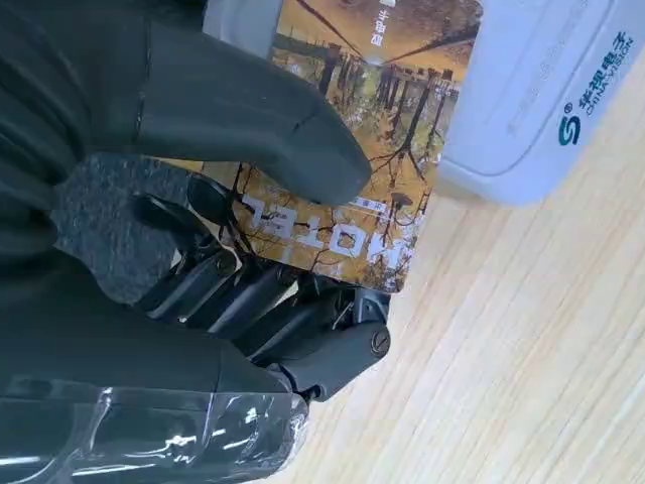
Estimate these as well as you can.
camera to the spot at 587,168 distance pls About 6.5 in from the camera.
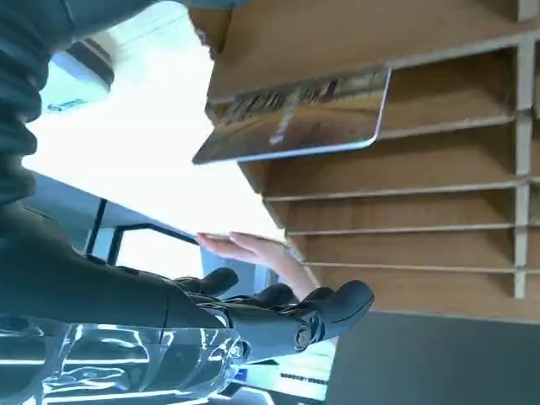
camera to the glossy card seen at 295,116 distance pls About 4.0 in from the camera.
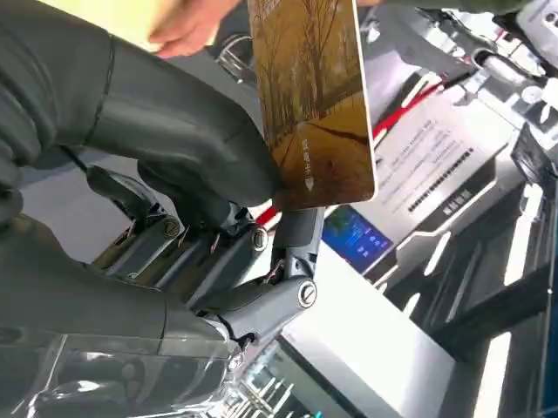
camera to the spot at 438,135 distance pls About 224.1 in from the camera.
